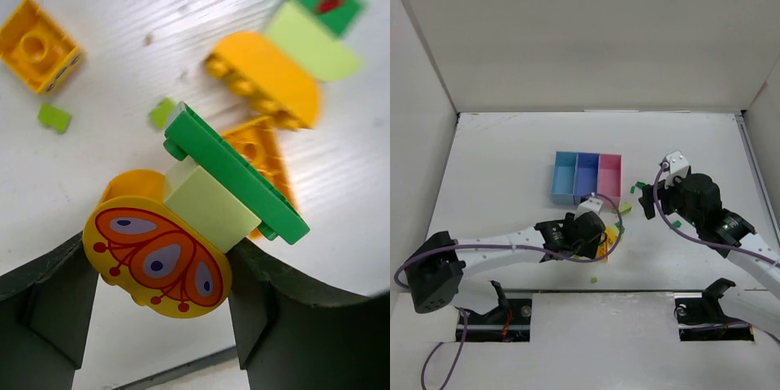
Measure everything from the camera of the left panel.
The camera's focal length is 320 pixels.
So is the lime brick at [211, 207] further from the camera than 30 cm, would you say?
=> No.
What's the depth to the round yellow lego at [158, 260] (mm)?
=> 112 mm.
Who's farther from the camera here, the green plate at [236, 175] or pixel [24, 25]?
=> Pixel [24, 25].
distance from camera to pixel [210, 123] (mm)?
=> 188 mm.
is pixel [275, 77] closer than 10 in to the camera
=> Yes.
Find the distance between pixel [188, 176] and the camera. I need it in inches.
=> 4.2 in.
